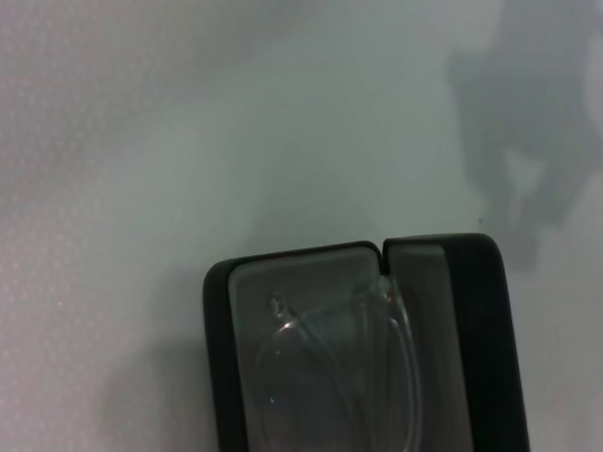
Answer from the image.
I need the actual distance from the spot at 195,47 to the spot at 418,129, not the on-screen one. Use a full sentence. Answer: The vector from the spot at 195,47 to the spot at 418,129 has a length of 95 mm.
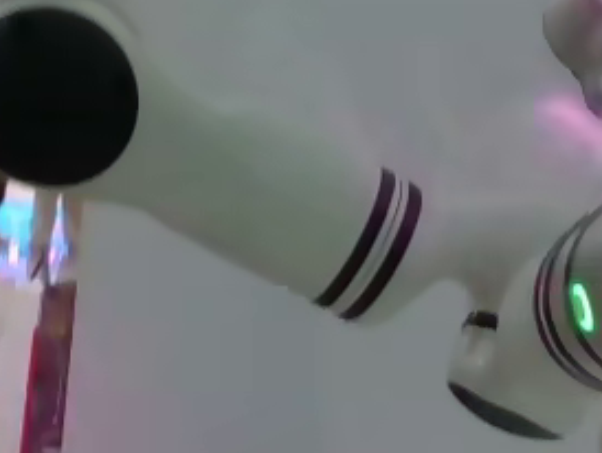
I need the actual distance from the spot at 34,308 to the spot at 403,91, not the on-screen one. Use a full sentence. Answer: The vector from the spot at 34,308 to the spot at 403,91 has a length of 1559 mm.
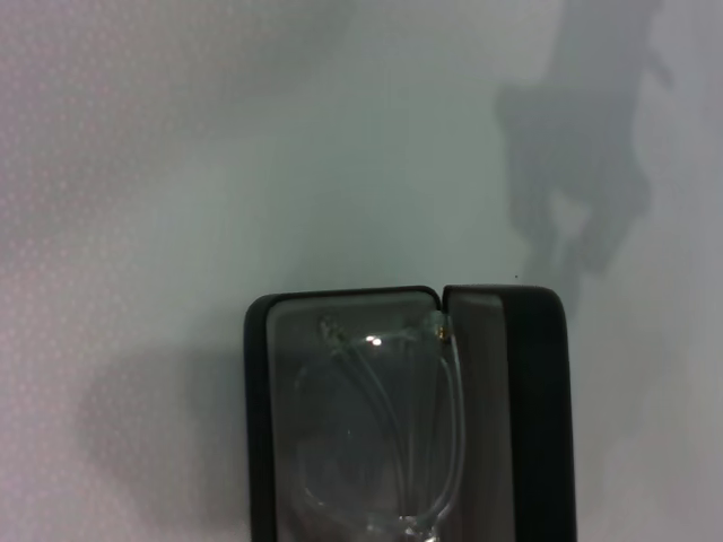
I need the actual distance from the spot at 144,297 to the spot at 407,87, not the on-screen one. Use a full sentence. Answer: The vector from the spot at 144,297 to the spot at 407,87 has a length of 118 mm.
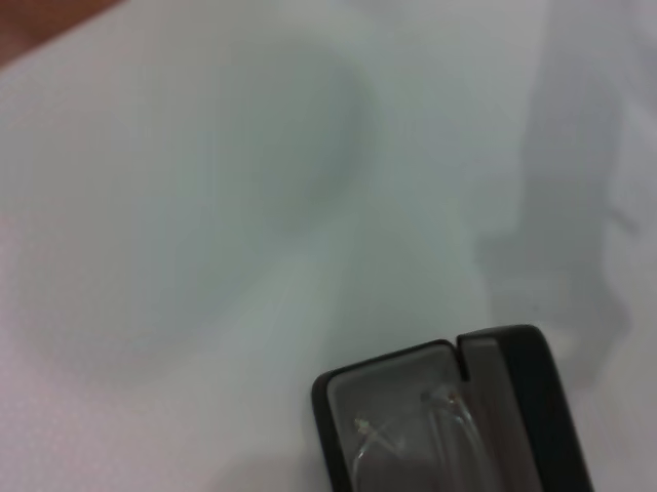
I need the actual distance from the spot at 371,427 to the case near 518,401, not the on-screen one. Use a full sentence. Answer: The vector from the spot at 371,427 to the case near 518,401 has a length of 66 mm.
